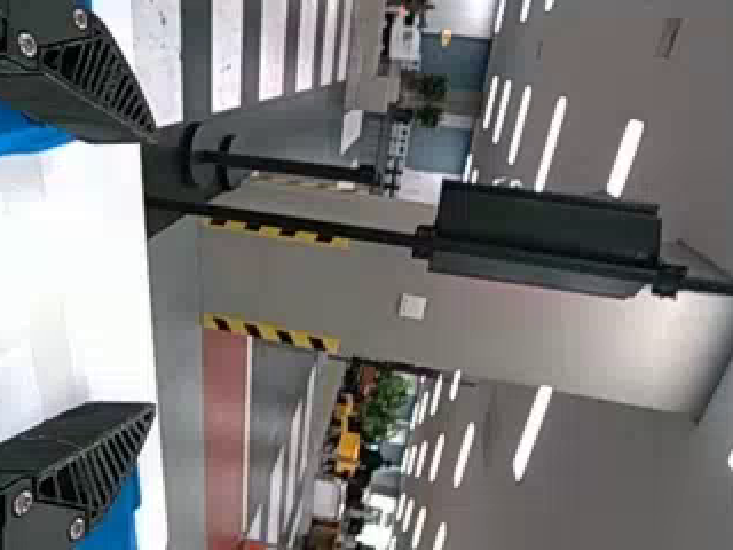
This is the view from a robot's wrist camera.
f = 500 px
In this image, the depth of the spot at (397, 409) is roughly 10.70 m.
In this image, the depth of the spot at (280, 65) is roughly 3.50 m.
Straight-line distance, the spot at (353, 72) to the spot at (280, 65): 3.63 m.
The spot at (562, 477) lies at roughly 4.23 m from the camera.
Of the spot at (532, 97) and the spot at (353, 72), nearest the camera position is the spot at (353, 72).
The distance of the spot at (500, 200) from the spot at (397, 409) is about 9.54 m.
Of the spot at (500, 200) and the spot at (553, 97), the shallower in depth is the spot at (500, 200).
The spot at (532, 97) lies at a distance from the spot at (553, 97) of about 1.23 m.
